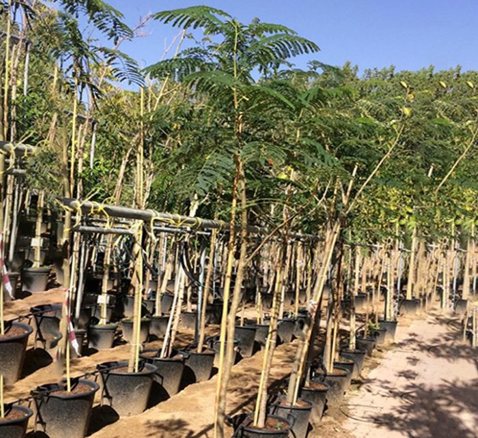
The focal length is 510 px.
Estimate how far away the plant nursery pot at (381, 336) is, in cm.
962.5
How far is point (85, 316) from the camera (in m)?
8.133
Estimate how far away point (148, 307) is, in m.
9.453
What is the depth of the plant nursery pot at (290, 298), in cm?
1322.3
